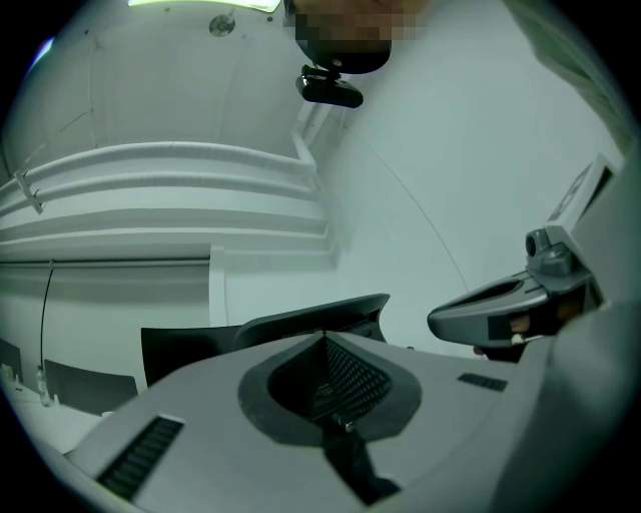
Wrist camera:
The surface at column 196, row 314 nearer to the lens than the surface at column 331, row 156?

Yes

Give me the depth of the surface at column 416, row 277. Answer in inches. Digits only.

31.7

Distance of the surface at column 333, row 205 from the lens, in inches? Digits only.

54.6

Give the depth of the surface at column 370, row 148 relative to the camera. Answer in inches. Digits only.

38.9

Identify the one closer to the camera: the surface at column 343, row 239 or the surface at column 414, row 251.

surface at column 414, row 251

How far would I have to move to get from the surface at column 196, row 314 to the surface at column 370, row 148 in a straight line, in inches? Digits only.

68.3

